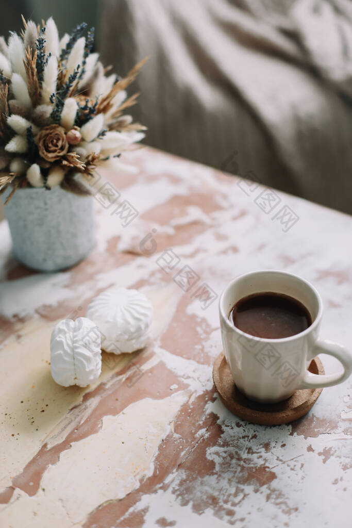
Query: For my lab report, what is the width of the dried rose bud located at (52, 142)?
Result: about 1.4 inches
Query: Give me the depth of the white marshmallow located at (75, 352).
Result: about 25.8 inches
Query: The round coaster located at (263, 409) width?
Result: about 3.4 inches
Query: Check whether the white marshmallow located at (75, 352) measures more than 0.9 inches from side to side.
Result: yes
